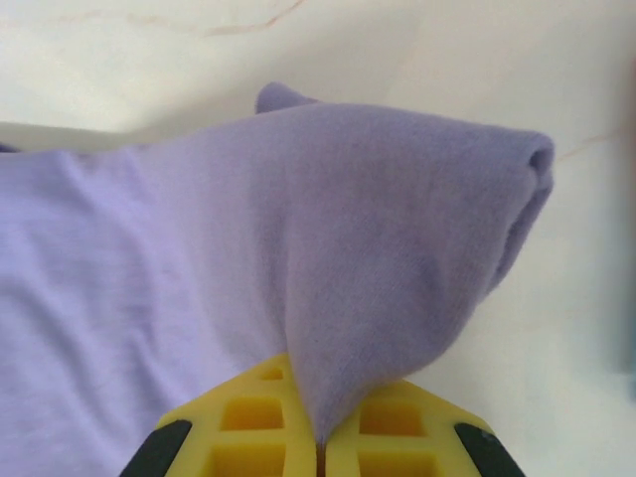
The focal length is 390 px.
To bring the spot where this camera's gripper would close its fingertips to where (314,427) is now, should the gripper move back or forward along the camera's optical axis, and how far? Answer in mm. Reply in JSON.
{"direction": "back", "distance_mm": 34}

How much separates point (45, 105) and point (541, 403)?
0.318 metres

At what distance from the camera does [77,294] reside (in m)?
0.210

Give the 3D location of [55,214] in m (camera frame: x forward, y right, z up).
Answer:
(0.212, -0.143, 0.013)

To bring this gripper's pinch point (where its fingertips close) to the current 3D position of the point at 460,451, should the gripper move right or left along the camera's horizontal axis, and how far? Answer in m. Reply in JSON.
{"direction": "right", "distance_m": 0.019}

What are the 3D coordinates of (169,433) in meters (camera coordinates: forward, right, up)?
(0.059, -0.022, -0.030)

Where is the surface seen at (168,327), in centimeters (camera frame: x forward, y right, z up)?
(21.0, -8.0, -4.8)

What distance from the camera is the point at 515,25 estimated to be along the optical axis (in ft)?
0.721

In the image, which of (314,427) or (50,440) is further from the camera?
(50,440)

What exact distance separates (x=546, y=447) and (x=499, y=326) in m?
0.067

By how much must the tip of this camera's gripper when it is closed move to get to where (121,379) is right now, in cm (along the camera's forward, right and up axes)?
(11.4, -10.6, -4.2)

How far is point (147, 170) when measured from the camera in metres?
0.205

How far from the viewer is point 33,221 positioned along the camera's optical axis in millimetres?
210

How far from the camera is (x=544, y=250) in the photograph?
0.210 m

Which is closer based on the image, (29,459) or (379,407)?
(379,407)

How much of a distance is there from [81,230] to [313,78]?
0.153 meters

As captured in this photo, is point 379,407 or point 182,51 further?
point 182,51

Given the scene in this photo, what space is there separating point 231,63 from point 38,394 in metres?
0.208

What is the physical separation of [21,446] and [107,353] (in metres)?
0.065

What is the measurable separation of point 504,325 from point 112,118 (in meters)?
0.244

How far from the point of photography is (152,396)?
0.681ft

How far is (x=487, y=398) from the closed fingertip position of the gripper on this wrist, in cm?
15.1

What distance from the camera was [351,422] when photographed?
0.206 ft

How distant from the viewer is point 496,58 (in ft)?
0.717

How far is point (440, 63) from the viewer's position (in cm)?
21.9
